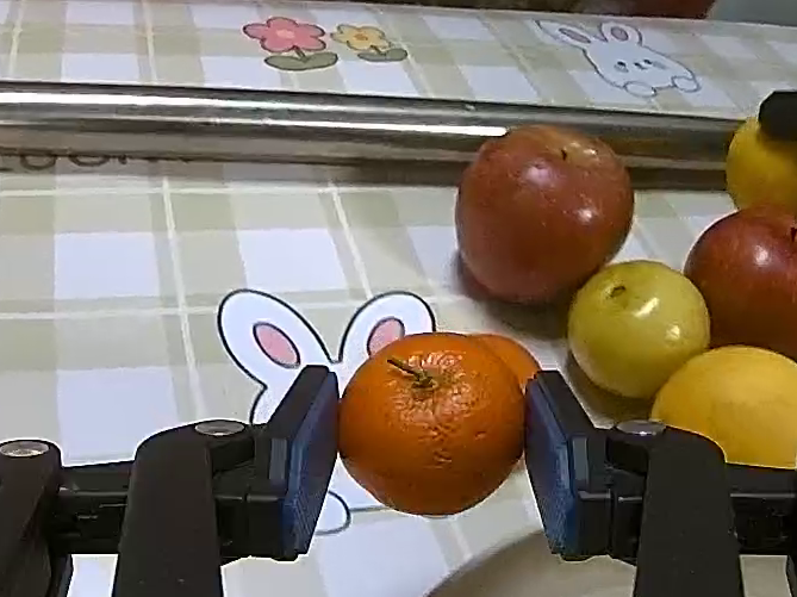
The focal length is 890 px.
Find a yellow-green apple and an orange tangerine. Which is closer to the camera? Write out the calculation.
Yellow-green apple: pixel (640, 328), depth ≈ 27.5 cm
Orange tangerine: pixel (431, 423), depth ≈ 14.0 cm
Compare the depths: 14.0 < 27.5
Closer: orange tangerine
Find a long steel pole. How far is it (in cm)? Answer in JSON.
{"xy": [205, 125], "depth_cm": 33.4}
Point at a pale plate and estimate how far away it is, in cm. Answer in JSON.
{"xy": [503, 590], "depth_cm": 20.7}
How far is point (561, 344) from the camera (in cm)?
31.3
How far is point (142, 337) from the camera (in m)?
0.270
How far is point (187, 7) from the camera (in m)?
0.452
